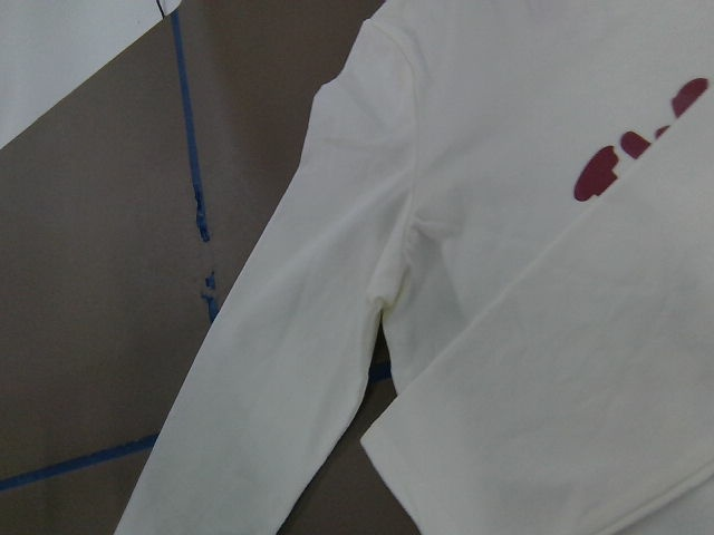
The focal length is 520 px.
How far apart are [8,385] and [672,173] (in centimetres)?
61.5

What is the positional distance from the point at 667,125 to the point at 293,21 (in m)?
0.29

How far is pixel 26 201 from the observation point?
0.58 m

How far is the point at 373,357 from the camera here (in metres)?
0.33

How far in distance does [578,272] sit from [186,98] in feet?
1.22

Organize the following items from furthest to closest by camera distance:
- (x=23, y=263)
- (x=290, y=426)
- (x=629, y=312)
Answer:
1. (x=23, y=263)
2. (x=290, y=426)
3. (x=629, y=312)

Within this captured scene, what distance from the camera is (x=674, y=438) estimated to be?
0.24 m

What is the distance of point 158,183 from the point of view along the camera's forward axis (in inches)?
18.53

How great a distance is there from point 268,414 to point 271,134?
0.21 meters

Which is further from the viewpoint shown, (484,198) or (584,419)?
(484,198)

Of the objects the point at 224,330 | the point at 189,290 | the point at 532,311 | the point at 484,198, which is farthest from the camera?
the point at 189,290

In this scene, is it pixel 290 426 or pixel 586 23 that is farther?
pixel 290 426

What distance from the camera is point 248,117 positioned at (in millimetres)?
428

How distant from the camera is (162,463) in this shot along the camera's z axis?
406 millimetres

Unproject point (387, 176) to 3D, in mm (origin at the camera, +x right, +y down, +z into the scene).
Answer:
(20, -61, 350)

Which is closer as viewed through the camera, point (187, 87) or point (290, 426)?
point (290, 426)

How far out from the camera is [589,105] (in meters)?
0.29

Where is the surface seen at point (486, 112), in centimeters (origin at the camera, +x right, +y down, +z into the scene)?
(8.0, -9.6, 32.2)

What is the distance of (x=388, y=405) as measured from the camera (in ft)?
1.06

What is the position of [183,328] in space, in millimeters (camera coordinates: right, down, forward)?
(-143, 51, 421)

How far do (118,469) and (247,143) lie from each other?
29.2cm

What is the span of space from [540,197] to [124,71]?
44.9 centimetres

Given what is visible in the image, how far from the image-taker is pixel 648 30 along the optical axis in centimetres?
28.4
